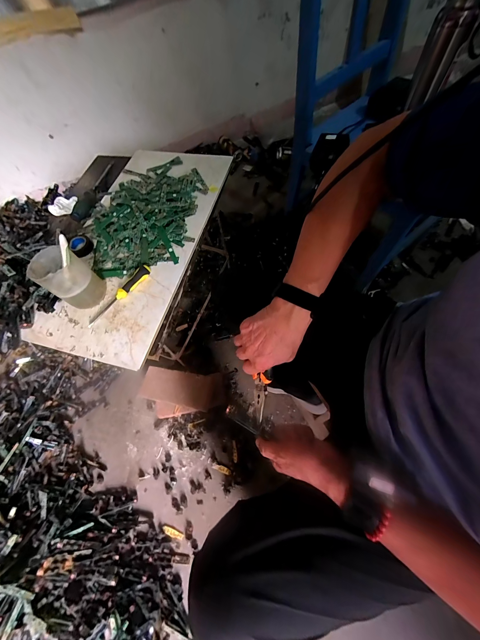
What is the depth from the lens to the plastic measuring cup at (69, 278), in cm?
45.4
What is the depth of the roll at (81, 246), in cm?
57.0
